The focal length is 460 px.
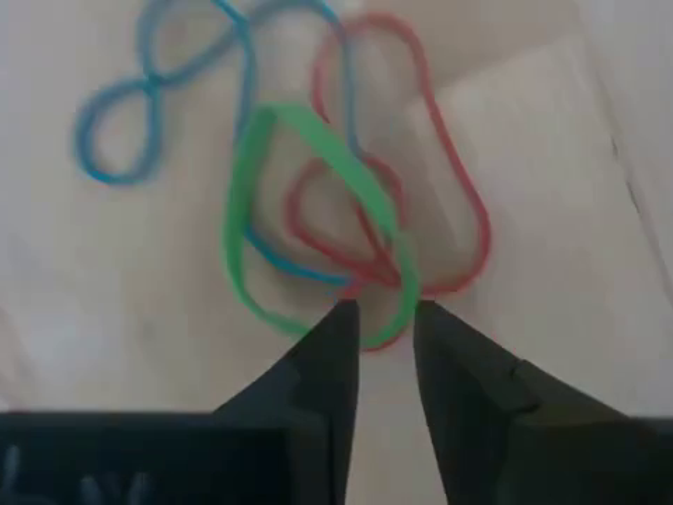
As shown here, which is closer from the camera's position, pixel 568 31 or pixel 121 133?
pixel 568 31

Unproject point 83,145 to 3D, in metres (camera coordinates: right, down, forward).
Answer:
(-0.074, -0.032, 0.134)

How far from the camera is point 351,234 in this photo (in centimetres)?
12.7

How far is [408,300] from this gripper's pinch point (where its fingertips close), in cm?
2.1

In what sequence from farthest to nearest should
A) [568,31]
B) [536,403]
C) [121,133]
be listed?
[121,133] > [568,31] > [536,403]

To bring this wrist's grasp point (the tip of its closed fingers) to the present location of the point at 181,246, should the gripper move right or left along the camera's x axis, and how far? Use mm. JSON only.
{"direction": "left", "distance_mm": 58}

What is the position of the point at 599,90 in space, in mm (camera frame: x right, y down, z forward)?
(66, -41, 112)

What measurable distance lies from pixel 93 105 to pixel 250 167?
0.050m

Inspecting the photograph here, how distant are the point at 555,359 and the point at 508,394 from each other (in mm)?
73

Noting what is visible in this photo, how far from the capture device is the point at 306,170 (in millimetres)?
126

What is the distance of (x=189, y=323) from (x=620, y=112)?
0.432 ft

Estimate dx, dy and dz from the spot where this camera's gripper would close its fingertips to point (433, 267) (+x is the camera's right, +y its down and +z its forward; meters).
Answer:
(0.015, -0.014, 0.017)

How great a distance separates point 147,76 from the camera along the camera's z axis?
0.128 metres

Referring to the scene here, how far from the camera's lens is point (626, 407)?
125 mm

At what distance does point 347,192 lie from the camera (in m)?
0.125

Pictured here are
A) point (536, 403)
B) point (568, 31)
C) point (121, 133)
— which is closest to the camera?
point (536, 403)

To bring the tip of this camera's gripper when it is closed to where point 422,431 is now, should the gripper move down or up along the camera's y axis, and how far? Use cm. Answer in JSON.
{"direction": "down", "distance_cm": 3.5}

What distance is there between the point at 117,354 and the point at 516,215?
0.418 ft

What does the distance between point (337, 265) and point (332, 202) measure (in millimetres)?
18

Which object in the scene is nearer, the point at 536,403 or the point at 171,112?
the point at 536,403

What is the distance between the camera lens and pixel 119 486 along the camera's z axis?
35mm

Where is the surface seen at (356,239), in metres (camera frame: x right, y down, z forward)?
(0.006, -0.004, 0.127)

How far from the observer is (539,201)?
11.9 centimetres

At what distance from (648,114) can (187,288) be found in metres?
0.133

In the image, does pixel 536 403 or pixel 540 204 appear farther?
pixel 540 204

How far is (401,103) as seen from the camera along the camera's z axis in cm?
11.9

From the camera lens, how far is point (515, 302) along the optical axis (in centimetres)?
12.4
